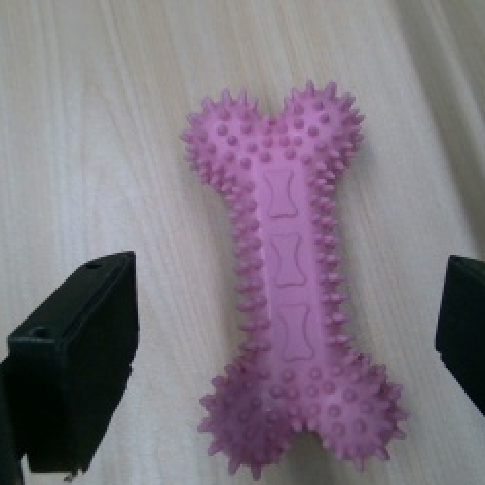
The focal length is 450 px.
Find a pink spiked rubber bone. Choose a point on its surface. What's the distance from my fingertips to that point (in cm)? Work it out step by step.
Where the fingertips would meet: pixel (279, 272), depth ~ 11.2 cm
Pink spiked rubber bone: pixel (303, 383), depth ~ 12.3 cm
Ahead = object depth - fingertip depth = 12.3 - 11.2 = 1.1 cm
Right of the fingertips ~ 0.8 cm
Down from the fingertips ~ 3.1 cm
Distance = sqrt(ahead**2 + right**2 + down**2) = sqrt(1.1**2 + 0.8**2 + 3.1**2) = 3.4 cm
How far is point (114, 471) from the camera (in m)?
0.148
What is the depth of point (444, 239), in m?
0.157
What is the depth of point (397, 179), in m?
0.162
